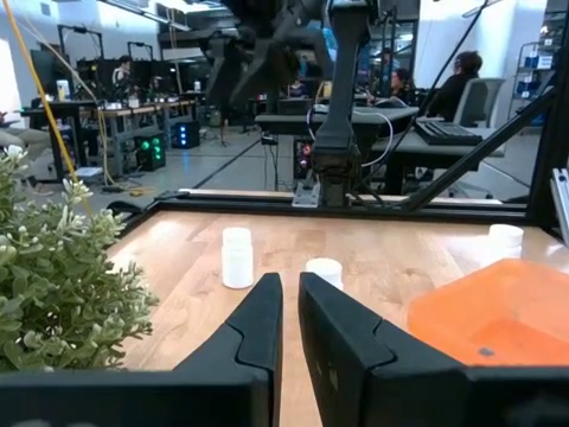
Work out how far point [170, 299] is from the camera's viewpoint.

46.0 centimetres.

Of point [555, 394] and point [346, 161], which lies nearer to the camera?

Point [555, 394].

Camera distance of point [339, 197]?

76.3 centimetres.

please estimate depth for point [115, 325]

18.7 centimetres.

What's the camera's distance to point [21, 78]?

455.8 centimetres.

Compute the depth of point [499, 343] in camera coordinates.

39.7 centimetres.

